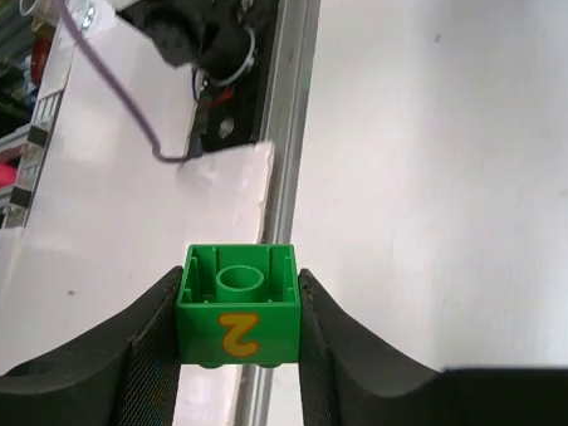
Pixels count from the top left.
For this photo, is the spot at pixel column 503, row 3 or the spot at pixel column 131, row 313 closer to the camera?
the spot at pixel column 131, row 313

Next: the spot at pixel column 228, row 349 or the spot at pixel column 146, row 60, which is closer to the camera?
the spot at pixel column 228, row 349

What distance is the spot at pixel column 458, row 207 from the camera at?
33.4 cm

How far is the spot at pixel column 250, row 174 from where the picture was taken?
46.4 cm

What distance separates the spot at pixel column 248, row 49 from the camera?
49.3 cm

